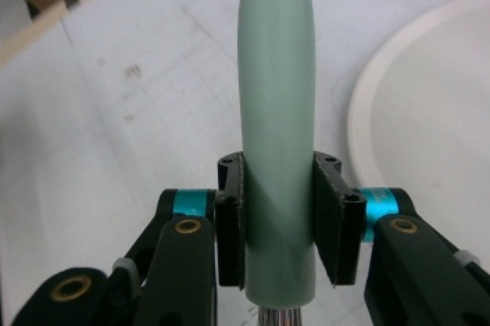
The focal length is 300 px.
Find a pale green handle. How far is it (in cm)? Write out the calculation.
Pixel: (275, 31)
Endpoints: (245, 154), (313, 154)
Apparent span = 313 - 245 = 68 px
Actual span: about 1.8 cm
Distance = focal length * actual span / apparent span = 300 * 1.8 / 68 = 7.9 cm
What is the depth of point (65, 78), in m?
0.321
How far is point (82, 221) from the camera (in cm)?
23.0
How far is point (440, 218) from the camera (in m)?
0.148
